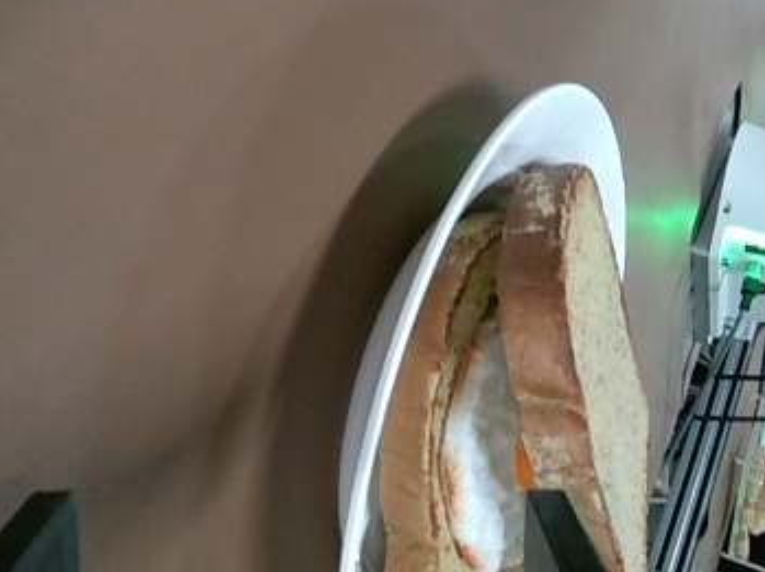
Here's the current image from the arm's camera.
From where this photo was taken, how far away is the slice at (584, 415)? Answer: 8.9 inches
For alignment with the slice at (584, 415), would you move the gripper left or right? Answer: Right
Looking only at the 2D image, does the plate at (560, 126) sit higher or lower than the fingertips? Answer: Higher
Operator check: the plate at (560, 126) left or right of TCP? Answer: Right
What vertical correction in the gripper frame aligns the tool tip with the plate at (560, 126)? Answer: 2.9 inches up
